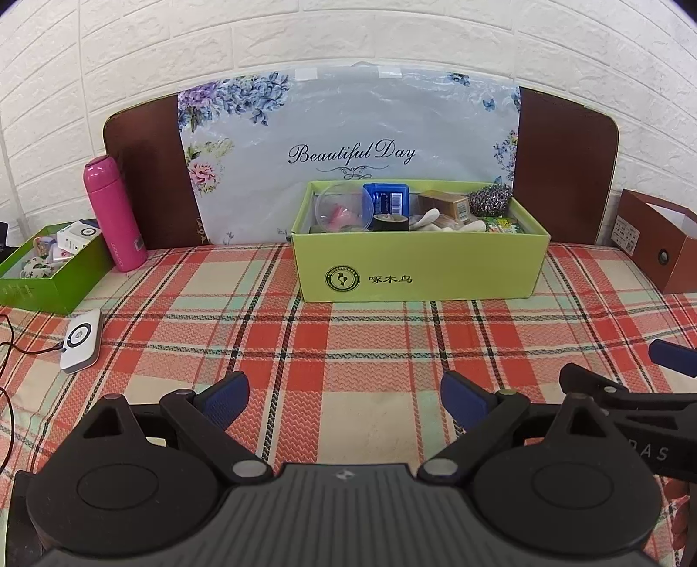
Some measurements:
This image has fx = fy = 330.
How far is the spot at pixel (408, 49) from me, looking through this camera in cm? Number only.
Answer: 34.0
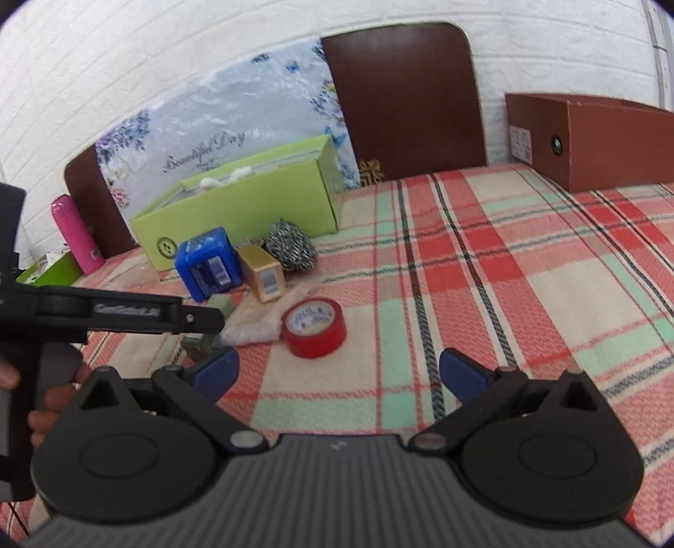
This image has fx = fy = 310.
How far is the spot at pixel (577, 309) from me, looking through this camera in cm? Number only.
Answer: 17.8
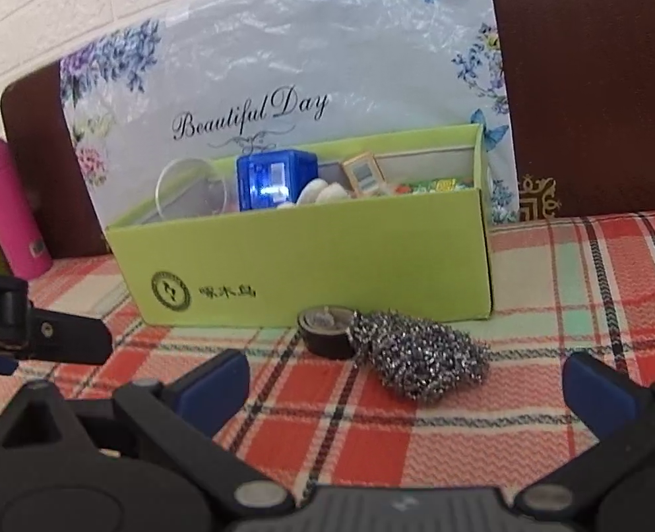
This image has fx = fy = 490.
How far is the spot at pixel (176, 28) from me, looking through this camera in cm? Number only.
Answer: 43.6
